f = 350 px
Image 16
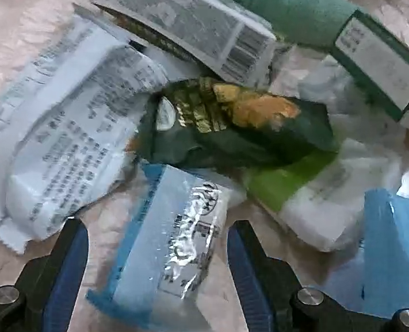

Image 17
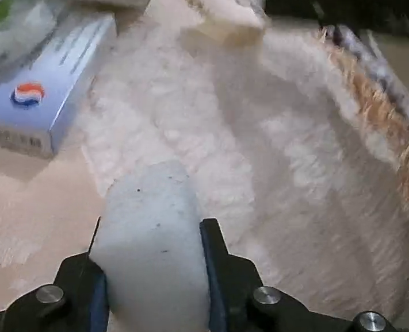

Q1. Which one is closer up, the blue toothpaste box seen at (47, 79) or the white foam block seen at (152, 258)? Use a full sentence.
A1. Of the blue toothpaste box seen at (47, 79) and the white foam block seen at (152, 258), the lower depth value goes to the white foam block.

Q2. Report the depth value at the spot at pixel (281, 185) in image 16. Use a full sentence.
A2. Looking through the camera, the spot at pixel (281, 185) in image 16 is about 0.147 m away.

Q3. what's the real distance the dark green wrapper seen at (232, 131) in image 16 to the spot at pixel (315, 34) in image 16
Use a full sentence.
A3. The spot at pixel (315, 34) in image 16 lies at a distance from the dark green wrapper seen at (232, 131) in image 16 of about 0.113 m.

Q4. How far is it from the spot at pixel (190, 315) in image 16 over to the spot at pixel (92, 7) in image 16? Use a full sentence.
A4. From the spot at pixel (190, 315) in image 16 to the spot at pixel (92, 7) in image 16 it is 0.180 m.

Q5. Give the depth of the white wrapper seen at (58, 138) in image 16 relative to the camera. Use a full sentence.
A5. From the lens, the white wrapper seen at (58, 138) in image 16 is about 0.142 m away.

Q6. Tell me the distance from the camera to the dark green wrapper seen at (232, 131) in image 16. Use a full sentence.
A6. The camera sees the dark green wrapper seen at (232, 131) in image 16 at a depth of 0.156 m.

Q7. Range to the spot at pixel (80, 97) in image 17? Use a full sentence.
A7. The spot at pixel (80, 97) in image 17 appears at a camera distance of 0.181 m.

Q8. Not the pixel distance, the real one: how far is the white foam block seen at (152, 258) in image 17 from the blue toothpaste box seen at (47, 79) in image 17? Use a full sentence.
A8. Between the white foam block seen at (152, 258) in image 17 and the blue toothpaste box seen at (47, 79) in image 17, the distance is 0.126 m.

